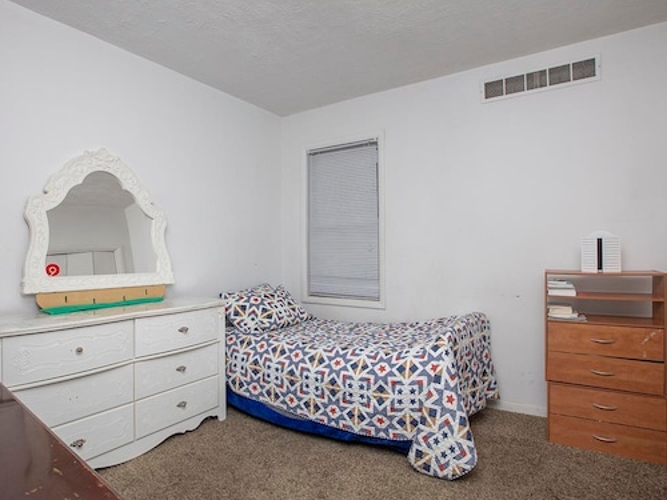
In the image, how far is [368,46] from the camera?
278 centimetres

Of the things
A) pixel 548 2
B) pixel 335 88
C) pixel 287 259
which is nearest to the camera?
pixel 548 2

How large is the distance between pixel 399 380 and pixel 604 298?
4.46ft

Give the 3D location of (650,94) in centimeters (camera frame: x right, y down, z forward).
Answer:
(206, -102, 258)

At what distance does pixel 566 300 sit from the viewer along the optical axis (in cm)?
278

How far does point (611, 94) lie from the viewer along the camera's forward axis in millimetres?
2686

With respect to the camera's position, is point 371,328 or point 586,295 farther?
point 371,328

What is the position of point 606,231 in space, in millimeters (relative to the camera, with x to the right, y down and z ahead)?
(1846, -127, 2690)

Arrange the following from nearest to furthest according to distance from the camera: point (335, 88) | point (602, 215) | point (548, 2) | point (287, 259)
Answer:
point (548, 2)
point (602, 215)
point (335, 88)
point (287, 259)

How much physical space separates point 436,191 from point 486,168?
0.42m

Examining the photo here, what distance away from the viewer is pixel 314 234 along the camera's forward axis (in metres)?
4.02

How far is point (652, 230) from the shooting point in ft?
8.43

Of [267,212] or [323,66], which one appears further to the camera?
[267,212]

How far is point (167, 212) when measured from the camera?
10.0 ft

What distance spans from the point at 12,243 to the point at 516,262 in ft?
10.8

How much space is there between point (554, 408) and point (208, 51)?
3290 mm

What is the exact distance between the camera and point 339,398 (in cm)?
241

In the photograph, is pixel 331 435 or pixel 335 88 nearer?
pixel 331 435

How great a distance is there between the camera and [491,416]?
2.89 metres

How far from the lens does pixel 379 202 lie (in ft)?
11.8

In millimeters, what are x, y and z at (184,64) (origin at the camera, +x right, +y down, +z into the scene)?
(-1126, -1404, 3005)

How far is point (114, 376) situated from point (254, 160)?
2.31 meters

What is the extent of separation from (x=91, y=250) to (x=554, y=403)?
10.1 ft
